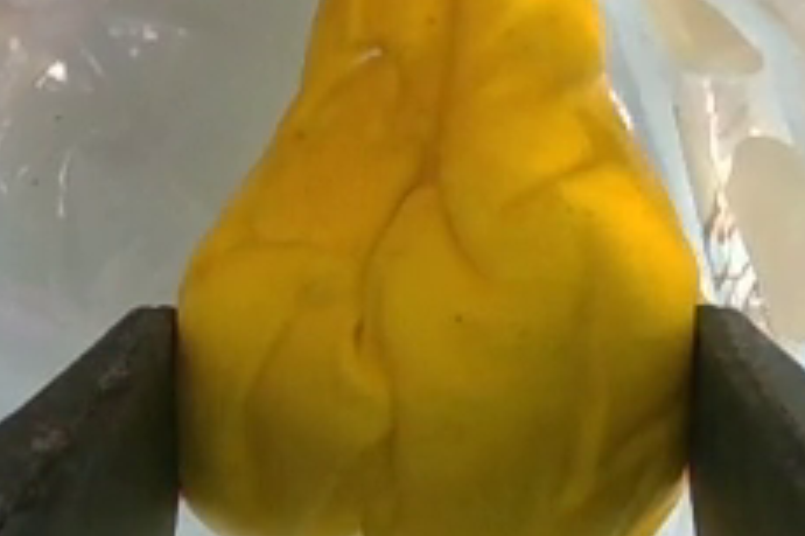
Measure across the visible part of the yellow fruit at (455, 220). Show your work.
Real size ≈ 4.5 cm
Edge pixels: (263, 156), (695, 300)
Size in pixels = √((695 - 263)² + (300 - 156)²) = 455 px
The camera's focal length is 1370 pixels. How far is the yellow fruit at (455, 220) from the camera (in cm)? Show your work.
Depth = focal length · real size / size in pixels = 1370 · 4.5 / 455 = 13.5 cm
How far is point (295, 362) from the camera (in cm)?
12.6
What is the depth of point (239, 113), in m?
0.19
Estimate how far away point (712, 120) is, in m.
0.23
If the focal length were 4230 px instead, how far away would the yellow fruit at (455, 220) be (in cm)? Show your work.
Depth = focal length · real size / size in pixels = 4230 · 4.5 / 455 = 41.8 cm
